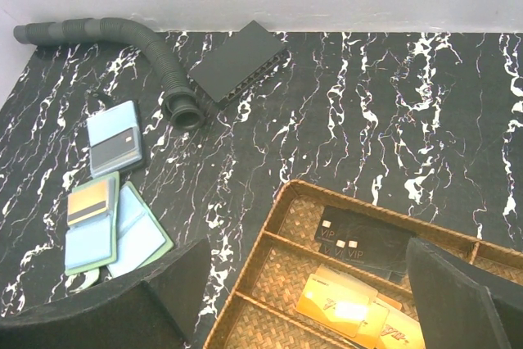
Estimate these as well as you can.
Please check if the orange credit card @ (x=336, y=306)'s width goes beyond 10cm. no
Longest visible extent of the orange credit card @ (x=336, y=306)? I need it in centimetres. 8.8
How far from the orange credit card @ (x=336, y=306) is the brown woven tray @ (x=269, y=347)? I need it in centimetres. 10.3
